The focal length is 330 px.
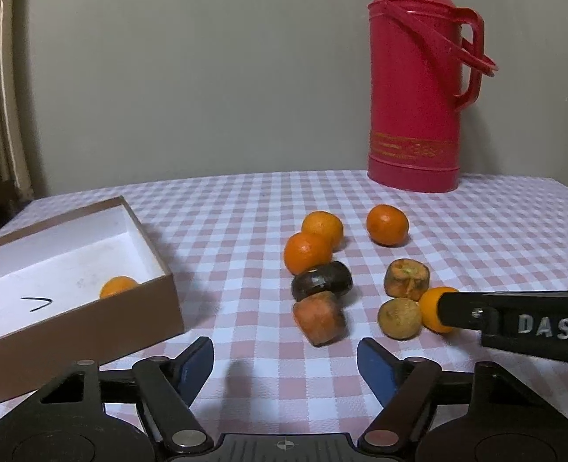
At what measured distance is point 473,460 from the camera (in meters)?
0.044

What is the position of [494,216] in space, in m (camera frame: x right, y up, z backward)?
(0.278, 0.026, -0.371)

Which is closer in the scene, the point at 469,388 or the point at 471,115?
the point at 469,388

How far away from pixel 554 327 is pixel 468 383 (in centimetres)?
3.6

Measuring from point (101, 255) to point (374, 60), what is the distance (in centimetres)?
45.2

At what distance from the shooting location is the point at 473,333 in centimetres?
18.7

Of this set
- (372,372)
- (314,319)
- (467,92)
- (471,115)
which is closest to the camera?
(372,372)

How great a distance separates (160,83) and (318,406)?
0.581 m

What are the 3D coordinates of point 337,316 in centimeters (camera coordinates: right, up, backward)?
(3.1, -4.8, -18.1)

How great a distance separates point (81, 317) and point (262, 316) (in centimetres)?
11.9

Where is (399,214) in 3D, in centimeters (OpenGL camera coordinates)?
(10.9, 1.7, -29.7)

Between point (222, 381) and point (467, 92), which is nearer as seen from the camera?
point (222, 381)

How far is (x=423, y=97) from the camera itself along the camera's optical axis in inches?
15.83

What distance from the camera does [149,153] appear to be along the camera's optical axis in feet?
1.920

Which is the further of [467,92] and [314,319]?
[467,92]

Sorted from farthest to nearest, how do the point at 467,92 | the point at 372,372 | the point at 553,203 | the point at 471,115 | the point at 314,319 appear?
the point at 471,115 > the point at 553,203 > the point at 467,92 > the point at 314,319 > the point at 372,372

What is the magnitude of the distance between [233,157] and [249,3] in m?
0.293

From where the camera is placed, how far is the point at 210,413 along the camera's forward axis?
5.75 inches

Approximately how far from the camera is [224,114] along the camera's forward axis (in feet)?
1.828

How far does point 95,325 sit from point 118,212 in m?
0.207

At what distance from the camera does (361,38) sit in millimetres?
497

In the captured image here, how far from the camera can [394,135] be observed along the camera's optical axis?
44.8 cm

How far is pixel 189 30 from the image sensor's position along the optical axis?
494mm
